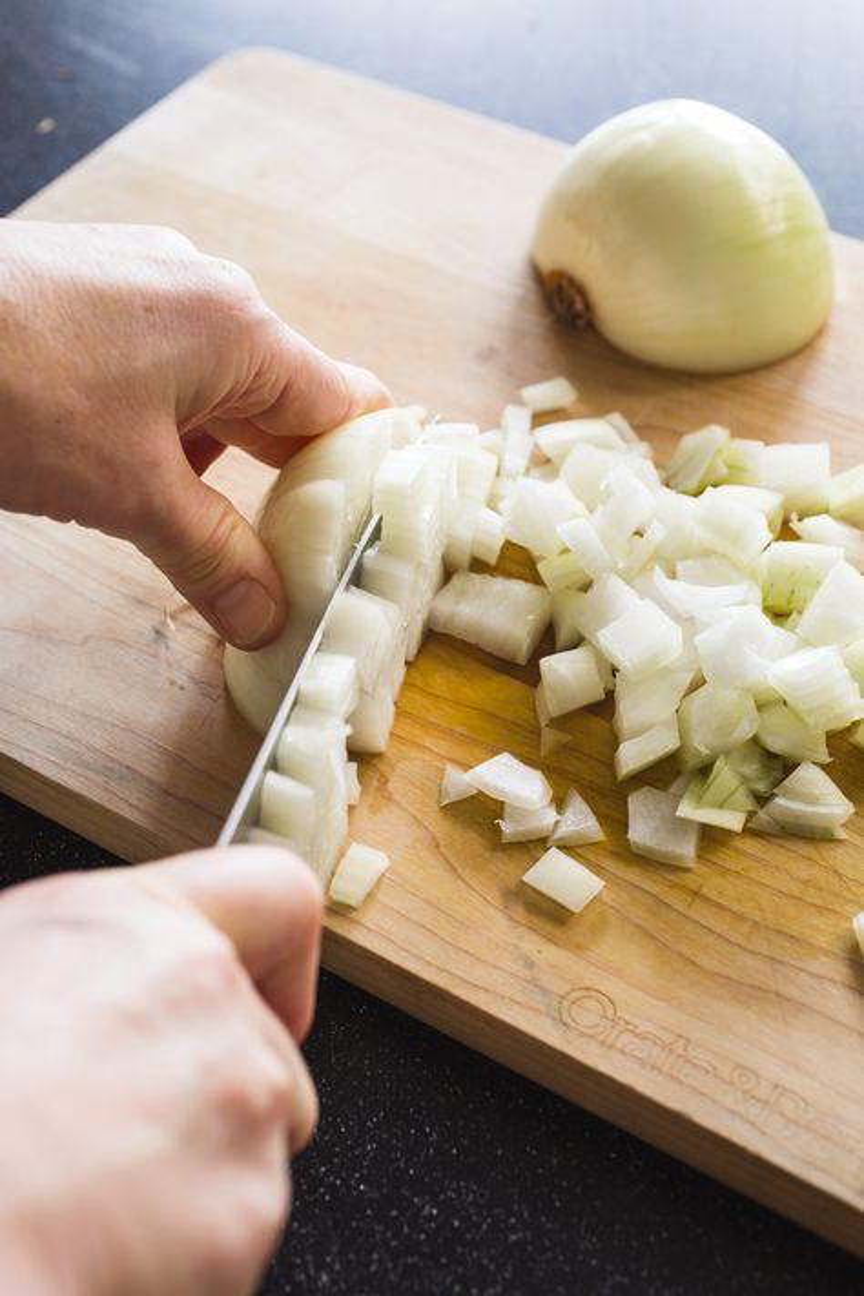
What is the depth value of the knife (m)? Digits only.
0.562

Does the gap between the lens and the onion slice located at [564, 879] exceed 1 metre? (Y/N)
N

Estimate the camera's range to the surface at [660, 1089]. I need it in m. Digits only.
0.553

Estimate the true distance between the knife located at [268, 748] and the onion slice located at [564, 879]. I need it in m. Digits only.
0.095

